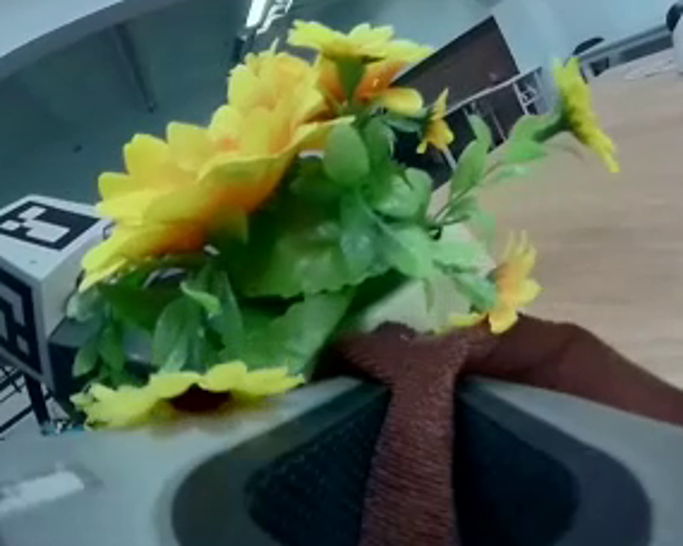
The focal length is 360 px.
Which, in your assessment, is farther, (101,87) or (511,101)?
(101,87)

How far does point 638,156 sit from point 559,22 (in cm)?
323.1

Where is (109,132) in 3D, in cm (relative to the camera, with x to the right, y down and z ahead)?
(-364.4, -194.4, 503.7)

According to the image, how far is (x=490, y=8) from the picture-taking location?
8.481ft

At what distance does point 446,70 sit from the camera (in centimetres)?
359.3

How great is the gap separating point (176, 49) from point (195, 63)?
463 mm

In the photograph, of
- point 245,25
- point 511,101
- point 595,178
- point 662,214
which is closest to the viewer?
point 662,214

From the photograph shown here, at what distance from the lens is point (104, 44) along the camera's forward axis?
354.9 cm

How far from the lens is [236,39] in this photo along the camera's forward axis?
4.241 meters

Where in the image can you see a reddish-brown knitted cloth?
(576, 358)

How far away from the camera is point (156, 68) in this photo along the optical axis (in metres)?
4.501

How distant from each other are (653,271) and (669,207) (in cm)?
7.2

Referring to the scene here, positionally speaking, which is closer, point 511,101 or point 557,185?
point 557,185

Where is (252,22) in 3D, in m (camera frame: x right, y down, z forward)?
(-1.209, -2.923, 3.764)

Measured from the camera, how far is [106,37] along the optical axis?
3.426m

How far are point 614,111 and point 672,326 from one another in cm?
46.1

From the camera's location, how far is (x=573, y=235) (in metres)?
0.226

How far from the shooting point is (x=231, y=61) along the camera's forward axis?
495.7 centimetres
